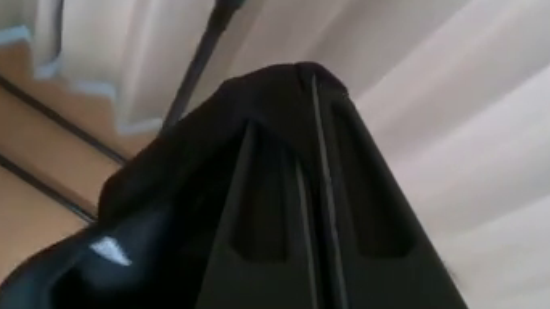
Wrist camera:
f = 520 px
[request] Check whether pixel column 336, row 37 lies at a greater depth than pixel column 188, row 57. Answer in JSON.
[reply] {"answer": false}
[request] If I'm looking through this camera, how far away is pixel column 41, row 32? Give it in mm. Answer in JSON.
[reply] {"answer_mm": 1196}
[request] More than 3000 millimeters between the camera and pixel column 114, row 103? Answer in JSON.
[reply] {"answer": false}
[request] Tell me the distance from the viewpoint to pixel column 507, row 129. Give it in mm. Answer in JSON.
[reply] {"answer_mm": 857}
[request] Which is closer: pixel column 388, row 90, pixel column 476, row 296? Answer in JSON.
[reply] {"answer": "pixel column 388, row 90"}
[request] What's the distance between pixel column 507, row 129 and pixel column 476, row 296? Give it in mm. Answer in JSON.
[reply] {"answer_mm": 579}
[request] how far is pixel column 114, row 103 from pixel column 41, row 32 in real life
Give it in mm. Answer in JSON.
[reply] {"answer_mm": 274}
